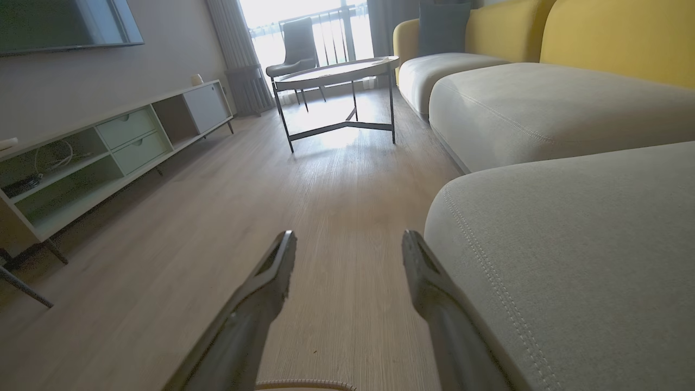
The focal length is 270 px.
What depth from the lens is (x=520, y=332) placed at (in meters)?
0.252

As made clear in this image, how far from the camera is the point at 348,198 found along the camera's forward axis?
116.0 centimetres

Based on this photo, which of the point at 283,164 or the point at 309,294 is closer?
the point at 309,294

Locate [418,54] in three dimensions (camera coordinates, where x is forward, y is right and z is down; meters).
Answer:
(2.566, 0.695, -1.343)

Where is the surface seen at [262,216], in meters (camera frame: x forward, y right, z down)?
(1.169, -0.368, 0.104)

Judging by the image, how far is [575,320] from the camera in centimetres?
22.6

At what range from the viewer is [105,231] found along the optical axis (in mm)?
1330

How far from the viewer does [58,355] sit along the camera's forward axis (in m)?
0.717

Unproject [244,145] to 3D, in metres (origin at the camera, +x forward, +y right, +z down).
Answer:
(2.165, -0.833, -0.386)

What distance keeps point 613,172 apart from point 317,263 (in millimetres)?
720

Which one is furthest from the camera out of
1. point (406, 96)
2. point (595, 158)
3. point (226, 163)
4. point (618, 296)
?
point (406, 96)

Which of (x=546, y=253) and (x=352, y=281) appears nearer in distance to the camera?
(x=546, y=253)

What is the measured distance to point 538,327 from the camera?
9.49 inches

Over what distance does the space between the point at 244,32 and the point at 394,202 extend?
310.9 cm

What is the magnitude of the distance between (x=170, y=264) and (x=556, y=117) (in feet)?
4.255

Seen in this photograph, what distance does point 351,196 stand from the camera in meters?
1.165

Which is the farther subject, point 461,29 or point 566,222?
point 461,29

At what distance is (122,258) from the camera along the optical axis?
1.086m

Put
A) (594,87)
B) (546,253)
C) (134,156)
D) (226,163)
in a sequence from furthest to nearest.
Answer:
(226,163)
(134,156)
(594,87)
(546,253)

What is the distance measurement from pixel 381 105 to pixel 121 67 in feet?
6.882

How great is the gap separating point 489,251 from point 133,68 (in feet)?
9.122

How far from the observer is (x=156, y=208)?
145.3cm

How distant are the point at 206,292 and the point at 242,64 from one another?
10.356 ft
